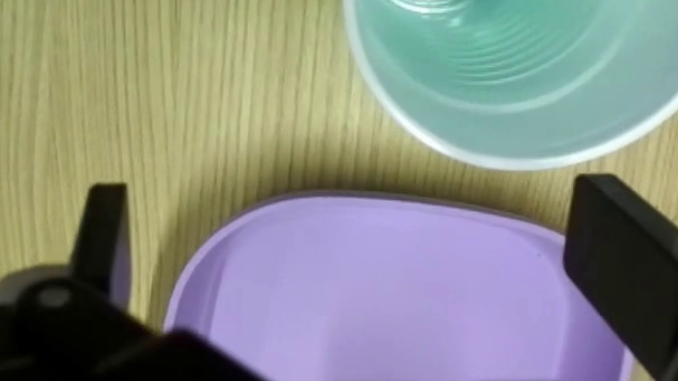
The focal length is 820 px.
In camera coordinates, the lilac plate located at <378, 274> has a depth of 14.0 inches.
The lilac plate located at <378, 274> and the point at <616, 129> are 6.0 inches apart.
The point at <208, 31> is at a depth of 12.2 inches.
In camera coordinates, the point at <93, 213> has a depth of 5.4 inches.
